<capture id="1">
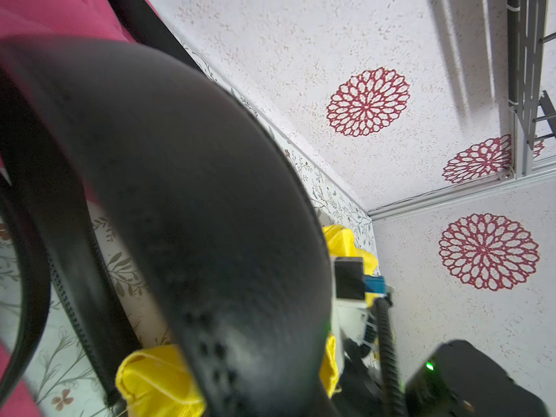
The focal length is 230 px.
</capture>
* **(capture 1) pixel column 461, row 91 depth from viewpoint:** 48.2 centimetres
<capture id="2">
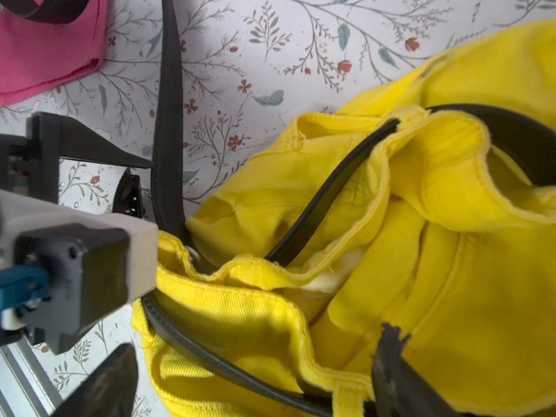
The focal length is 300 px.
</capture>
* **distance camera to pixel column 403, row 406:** 8.3 centimetres
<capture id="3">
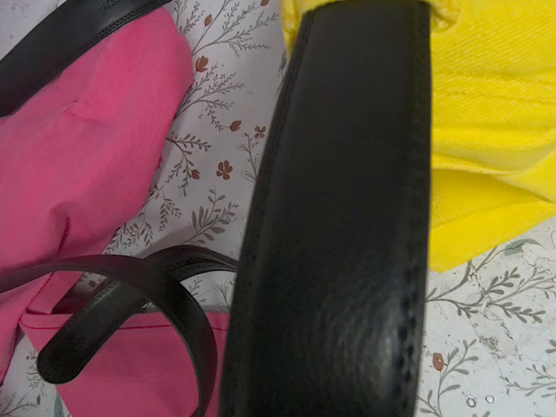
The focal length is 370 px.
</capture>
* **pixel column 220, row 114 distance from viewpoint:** 34.8 centimetres
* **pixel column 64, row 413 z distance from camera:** 37.1 centimetres
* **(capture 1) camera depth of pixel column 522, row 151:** 58.1 centimetres
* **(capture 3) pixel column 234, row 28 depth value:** 35.7 centimetres
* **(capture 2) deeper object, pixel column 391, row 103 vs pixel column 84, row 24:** pixel column 84, row 24
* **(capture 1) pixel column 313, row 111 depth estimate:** 51.8 centimetres
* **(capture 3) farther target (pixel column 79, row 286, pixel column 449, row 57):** pixel column 79, row 286
